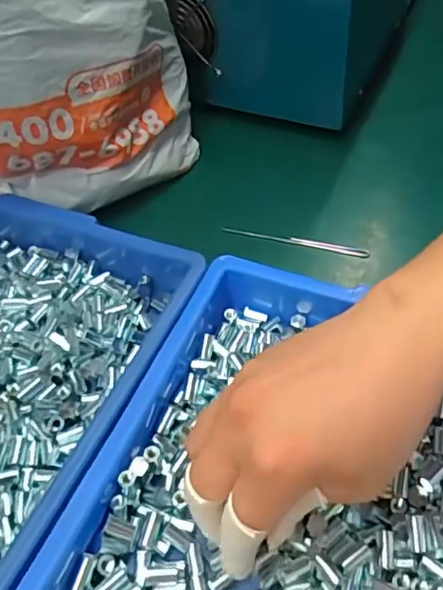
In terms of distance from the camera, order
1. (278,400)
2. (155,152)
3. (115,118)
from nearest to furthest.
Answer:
(278,400) < (115,118) < (155,152)

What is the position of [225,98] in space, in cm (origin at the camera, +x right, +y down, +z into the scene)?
(0.4, -21.2, 57.5)

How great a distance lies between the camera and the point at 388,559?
0.931ft

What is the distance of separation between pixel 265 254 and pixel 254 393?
0.754 feet

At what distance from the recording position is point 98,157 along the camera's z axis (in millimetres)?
448

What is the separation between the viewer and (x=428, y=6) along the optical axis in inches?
33.29

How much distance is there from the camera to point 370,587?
27.4 cm

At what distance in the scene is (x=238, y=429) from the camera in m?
0.25

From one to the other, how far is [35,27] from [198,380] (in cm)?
25.7

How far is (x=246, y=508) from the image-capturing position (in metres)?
0.25

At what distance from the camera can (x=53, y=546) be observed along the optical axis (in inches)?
11.96

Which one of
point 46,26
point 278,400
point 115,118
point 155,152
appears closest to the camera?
point 278,400

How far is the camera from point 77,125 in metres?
0.42

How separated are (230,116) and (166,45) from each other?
12.9cm

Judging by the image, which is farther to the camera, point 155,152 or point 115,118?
point 155,152

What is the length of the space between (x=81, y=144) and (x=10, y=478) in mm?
237

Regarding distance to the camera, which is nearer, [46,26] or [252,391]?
[252,391]

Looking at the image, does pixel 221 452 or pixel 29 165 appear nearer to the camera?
pixel 221 452

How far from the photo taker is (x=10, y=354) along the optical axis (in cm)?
38.6

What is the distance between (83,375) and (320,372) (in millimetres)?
185

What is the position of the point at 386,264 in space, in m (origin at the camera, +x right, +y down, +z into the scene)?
(0.126, -0.023, 0.410)

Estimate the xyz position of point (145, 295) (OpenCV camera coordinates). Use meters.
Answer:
(-0.055, -0.001, 0.414)

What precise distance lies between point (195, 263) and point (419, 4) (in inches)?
28.74
